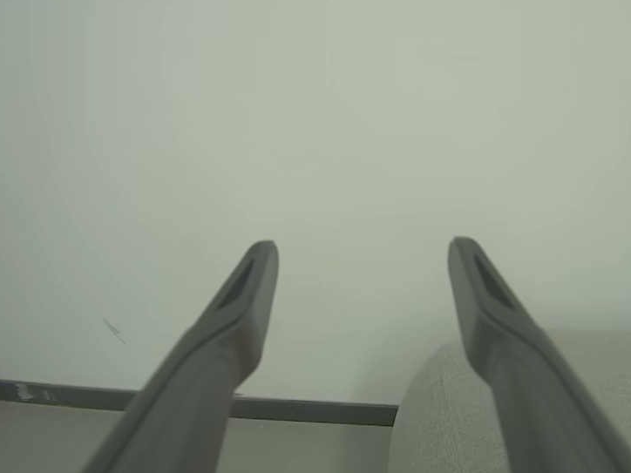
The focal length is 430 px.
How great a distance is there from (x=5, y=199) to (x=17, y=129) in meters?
0.12

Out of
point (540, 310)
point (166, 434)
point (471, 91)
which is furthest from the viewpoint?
point (540, 310)

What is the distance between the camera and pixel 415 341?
2.361 feet

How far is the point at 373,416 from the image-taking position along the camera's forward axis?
2.632 feet

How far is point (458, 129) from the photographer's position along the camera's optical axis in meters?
0.58

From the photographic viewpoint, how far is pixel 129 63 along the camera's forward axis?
611 mm

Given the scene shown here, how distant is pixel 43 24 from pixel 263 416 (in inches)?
28.17

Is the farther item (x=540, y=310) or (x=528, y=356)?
(x=540, y=310)

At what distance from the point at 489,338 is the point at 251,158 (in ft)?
1.90

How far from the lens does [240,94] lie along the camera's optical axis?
0.60 meters

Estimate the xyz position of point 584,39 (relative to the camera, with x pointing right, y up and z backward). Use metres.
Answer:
(0.320, 0.235, -0.511)

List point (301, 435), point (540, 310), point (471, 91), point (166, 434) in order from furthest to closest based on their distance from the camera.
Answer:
point (301, 435) > point (540, 310) > point (471, 91) > point (166, 434)

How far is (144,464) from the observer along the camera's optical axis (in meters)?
0.06

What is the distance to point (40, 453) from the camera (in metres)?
0.75

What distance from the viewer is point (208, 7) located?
0.57 meters

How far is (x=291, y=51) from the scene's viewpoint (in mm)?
575

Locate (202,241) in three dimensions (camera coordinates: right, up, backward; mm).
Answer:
(-176, -9, -697)

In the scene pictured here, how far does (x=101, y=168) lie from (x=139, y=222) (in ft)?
0.31

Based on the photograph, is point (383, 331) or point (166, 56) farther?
point (383, 331)

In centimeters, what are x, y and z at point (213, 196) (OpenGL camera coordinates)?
(-15.1, 5.9, -66.5)

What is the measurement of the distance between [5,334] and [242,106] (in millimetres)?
633

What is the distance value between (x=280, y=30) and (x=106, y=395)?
729mm

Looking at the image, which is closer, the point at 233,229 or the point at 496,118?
the point at 496,118
